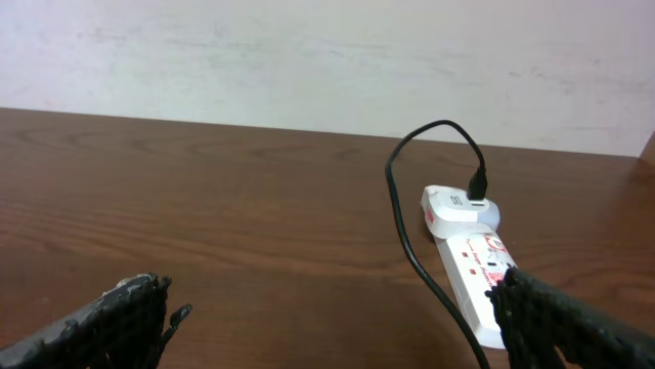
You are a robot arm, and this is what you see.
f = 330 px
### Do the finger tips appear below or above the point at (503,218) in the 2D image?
Below

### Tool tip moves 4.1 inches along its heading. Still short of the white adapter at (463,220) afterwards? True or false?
True

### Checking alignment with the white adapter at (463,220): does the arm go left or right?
Right

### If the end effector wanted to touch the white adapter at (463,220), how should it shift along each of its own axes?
5.4 inches right, 3.9 inches down, 8.4 inches forward

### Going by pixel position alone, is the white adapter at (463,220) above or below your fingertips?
Above

